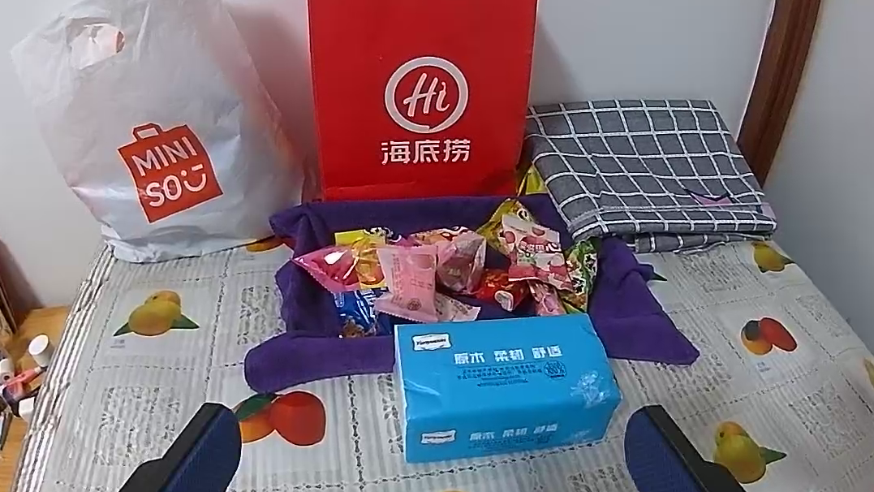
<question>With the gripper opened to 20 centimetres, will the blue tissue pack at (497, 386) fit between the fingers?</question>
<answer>yes</answer>
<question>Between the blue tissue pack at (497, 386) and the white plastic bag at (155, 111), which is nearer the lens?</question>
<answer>the blue tissue pack</answer>
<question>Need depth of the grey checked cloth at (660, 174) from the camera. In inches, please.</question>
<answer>23.1 inches</answer>
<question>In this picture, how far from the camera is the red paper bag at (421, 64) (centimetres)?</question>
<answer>45.5 centimetres</answer>
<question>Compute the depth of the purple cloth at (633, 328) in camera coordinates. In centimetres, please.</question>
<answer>40.4 centimetres</answer>
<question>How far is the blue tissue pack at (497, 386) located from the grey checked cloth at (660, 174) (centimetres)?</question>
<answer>41.8 centimetres</answer>
